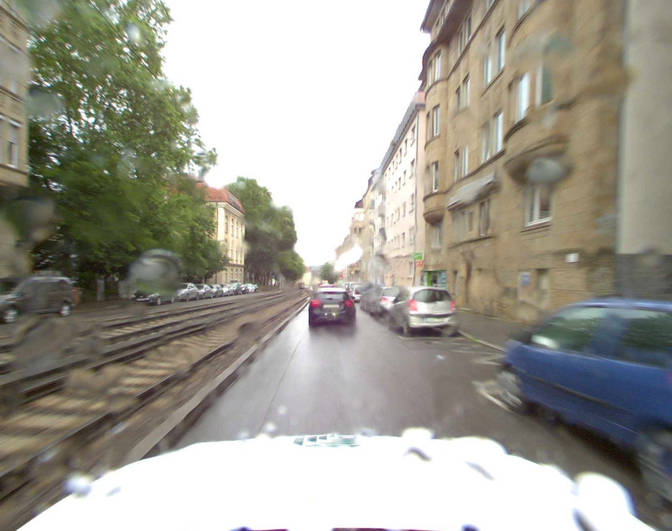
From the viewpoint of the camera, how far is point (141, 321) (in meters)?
14.8

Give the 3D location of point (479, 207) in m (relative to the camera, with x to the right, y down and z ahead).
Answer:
(6.44, -2.55, 18.67)

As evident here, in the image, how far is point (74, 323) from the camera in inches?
561

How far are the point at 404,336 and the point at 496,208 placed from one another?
773 centimetres

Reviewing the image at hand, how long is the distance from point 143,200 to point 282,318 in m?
22.0

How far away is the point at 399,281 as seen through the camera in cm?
3811

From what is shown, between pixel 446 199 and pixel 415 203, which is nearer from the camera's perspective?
pixel 446 199

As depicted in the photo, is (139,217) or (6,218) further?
(139,217)

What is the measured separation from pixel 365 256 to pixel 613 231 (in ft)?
212

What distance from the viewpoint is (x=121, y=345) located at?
8.81 m

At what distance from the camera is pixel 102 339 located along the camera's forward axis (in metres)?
10.8

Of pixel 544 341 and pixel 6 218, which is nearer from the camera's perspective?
pixel 544 341

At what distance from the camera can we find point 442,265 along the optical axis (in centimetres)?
2405

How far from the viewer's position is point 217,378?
20.1 feet

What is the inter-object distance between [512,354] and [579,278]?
295 inches

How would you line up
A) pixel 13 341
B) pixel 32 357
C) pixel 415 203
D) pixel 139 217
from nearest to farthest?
1. pixel 32 357
2. pixel 13 341
3. pixel 139 217
4. pixel 415 203

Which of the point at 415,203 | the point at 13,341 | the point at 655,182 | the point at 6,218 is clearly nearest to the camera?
the point at 13,341

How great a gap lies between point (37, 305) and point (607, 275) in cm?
1940

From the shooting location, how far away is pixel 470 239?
1879 centimetres

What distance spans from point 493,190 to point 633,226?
658cm

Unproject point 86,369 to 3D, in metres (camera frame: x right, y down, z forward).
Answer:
(-4.40, 1.81, 6.87)

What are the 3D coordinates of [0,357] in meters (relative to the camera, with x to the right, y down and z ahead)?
(-6.84, 1.84, 7.88)

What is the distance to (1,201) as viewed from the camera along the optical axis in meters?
19.4
